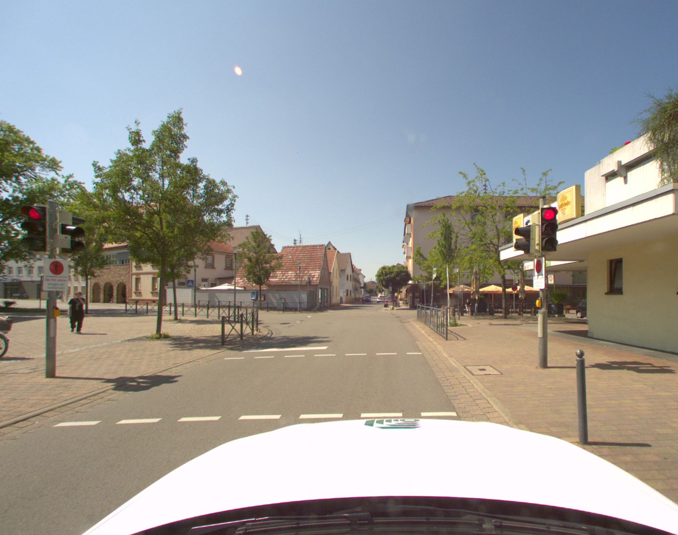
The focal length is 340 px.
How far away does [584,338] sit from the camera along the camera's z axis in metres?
9.24

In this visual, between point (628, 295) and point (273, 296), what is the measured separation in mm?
31248

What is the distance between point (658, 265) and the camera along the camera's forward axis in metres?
7.18

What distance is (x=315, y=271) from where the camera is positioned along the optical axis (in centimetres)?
3975

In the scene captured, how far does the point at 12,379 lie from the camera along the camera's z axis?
7045 millimetres

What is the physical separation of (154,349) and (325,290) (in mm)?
32009

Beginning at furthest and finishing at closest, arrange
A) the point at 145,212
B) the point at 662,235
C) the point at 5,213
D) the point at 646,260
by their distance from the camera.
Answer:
the point at 5,213, the point at 145,212, the point at 646,260, the point at 662,235

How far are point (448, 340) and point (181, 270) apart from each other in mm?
18743

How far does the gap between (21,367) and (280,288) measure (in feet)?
106

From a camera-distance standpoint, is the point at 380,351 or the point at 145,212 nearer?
the point at 380,351

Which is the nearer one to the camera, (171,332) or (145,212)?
(145,212)

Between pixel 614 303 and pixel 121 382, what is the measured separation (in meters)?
11.9

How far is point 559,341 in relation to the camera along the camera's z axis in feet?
28.3

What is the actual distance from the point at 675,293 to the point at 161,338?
15.3 m

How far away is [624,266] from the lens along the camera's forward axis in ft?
27.1

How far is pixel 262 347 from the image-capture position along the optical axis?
1058 cm

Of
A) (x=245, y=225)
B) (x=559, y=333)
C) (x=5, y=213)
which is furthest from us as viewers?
(x=245, y=225)

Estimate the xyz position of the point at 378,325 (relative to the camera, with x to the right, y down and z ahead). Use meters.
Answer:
(2.04, 2.92, 16.83)

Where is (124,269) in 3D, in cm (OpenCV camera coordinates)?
(-2718, 50, 4838)

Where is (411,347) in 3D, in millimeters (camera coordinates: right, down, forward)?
(2041, 2181, 9059)

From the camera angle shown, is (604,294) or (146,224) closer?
(604,294)

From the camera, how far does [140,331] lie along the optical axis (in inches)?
623

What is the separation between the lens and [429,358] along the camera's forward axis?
24.1 feet
